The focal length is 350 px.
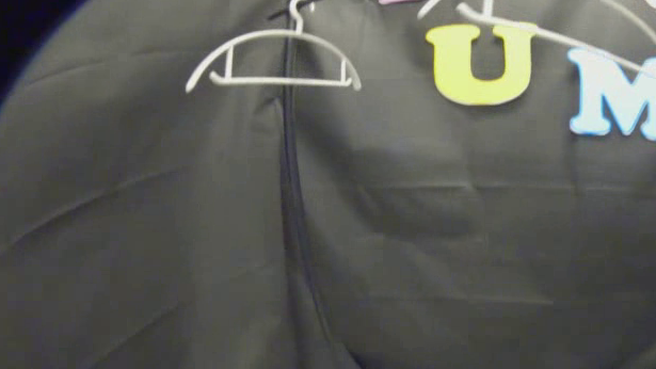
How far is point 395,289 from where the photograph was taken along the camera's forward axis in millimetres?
1055

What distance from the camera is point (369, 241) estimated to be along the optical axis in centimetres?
108.2

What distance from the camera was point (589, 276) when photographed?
0.758 meters

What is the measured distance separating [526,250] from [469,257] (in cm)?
17.5

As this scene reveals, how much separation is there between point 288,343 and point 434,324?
21.38 inches

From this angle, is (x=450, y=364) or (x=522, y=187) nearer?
(x=522, y=187)

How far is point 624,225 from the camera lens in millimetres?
697

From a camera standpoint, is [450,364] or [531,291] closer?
[531,291]

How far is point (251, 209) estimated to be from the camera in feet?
3.576

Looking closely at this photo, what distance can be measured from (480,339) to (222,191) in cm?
99.9

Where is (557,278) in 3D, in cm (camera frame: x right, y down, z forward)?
(67.4, 30.5, 80.6)

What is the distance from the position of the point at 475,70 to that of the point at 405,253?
2.221ft

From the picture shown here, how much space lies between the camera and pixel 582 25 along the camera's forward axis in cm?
72.1

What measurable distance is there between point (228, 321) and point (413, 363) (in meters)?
0.698

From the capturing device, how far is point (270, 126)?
1.167 metres

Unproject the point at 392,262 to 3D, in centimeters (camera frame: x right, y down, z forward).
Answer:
(20.2, 28.4, 105.1)

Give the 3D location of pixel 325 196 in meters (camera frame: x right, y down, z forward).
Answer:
(-0.007, 0.045, 1.135)

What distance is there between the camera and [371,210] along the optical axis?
1070 millimetres

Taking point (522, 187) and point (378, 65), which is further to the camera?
point (378, 65)

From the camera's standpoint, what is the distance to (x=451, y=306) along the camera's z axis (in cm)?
96.9

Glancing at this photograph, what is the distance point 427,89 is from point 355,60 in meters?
0.267
